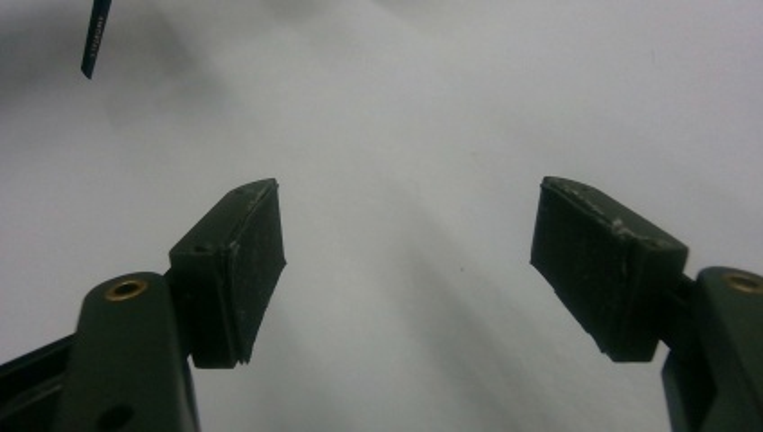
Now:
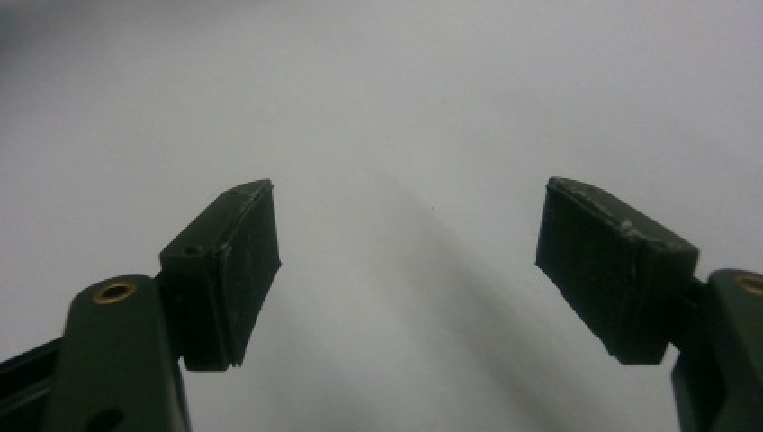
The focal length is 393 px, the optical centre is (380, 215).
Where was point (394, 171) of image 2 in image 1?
[425, 226]
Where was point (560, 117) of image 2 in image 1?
[594, 184]
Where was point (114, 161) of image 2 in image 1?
[131, 186]
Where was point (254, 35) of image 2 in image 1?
[281, 63]
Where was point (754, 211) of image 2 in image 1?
out of view
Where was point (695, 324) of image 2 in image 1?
on the gripper
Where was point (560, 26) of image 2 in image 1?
[595, 85]
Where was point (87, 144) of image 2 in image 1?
[103, 165]
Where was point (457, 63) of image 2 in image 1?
[491, 115]
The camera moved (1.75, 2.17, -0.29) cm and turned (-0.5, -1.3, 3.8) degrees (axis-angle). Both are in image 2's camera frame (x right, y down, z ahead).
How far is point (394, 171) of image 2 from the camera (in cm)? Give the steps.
Match in image 1: (425, 226)
Lens distortion: small
Without the rotation = (425, 226) rotated by (0.5, 1.3, -3.8) degrees = (435, 219)
Parallax in y = 219 − 171 = 48 px
Pixels from centre = 219 − 215 = 4 px
Depth = (focal length × move down − pixels from centre × move ahead) ÷ parallax = (393 × 2.17 − 4 × (-0.29)) ÷ 48 = (852.81 − (-1.16)) ÷ 48 = 853.97 ÷ 48 = 17.8 cm
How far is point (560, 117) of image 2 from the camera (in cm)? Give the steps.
Match in image 1: (594, 184)
Lens distortion: small
Without the rotation = (594, 184) rotated by (0.5, 1.3, -3.8) degrees = (603, 166)
Parallax in y = 166 − 117 = 49 px
Pixels from centre = 166 − 215 = -49 px
Depth = (focal length × move down − pixels from centre × move ahead) ÷ parallax = (393 × 2.17 − (-49) × (-0.29)) ÷ 49 = (852.81 − 14.21) ÷ 49 = 838.6 ÷ 49 = 17.1 cm
